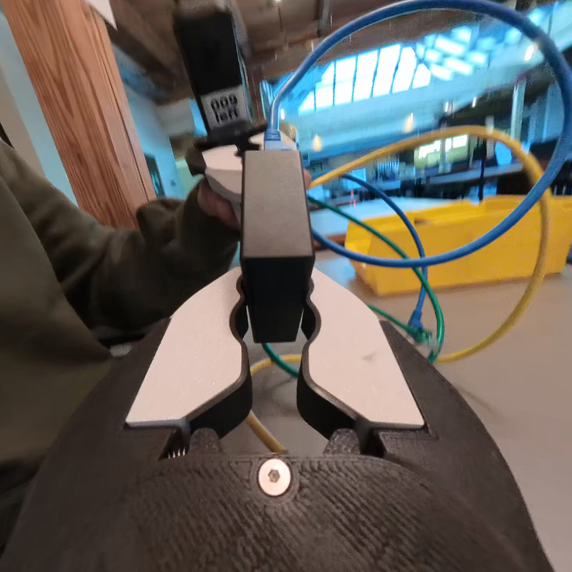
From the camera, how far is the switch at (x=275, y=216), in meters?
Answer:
0.098 m
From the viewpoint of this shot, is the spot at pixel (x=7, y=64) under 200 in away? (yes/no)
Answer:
Yes
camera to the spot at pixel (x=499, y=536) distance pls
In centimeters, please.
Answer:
4.8 cm
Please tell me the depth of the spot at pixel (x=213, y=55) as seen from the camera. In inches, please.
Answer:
8.3 in
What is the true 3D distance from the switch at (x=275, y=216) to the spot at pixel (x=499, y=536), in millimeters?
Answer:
93 mm
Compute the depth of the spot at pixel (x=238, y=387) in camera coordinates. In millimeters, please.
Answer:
70 mm
